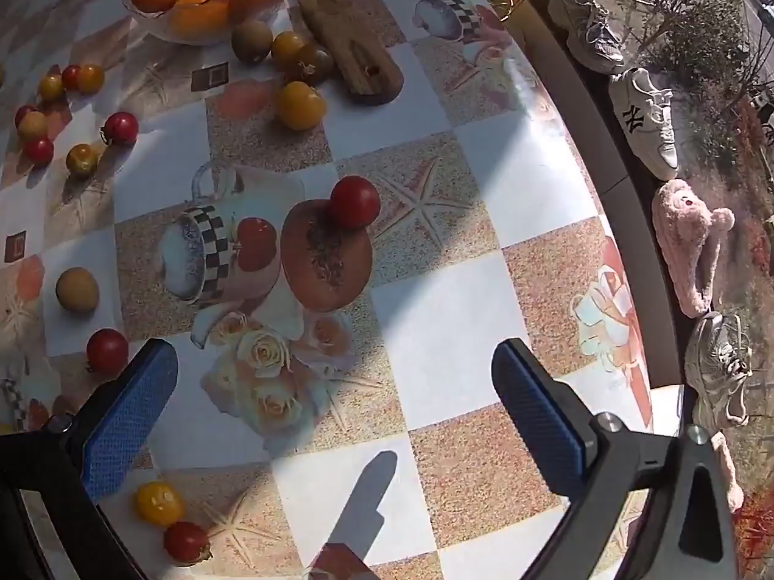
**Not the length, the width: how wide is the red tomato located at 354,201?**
22 mm

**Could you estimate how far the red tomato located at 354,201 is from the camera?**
160 mm

